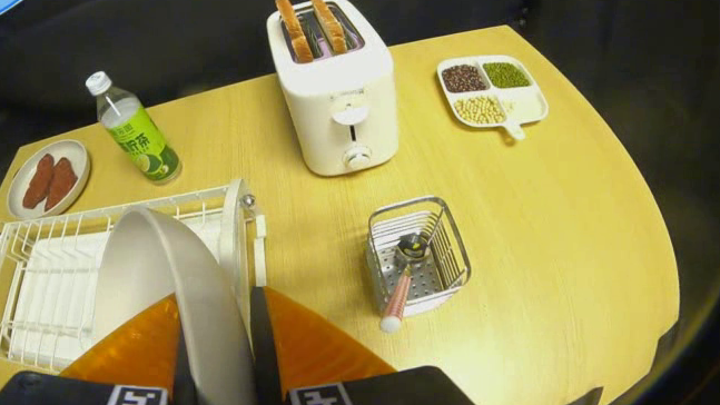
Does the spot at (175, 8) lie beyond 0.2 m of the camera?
Yes.
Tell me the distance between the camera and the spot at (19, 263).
0.366 m.
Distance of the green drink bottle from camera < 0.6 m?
Yes.
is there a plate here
Yes.
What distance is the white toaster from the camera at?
0.346 m.
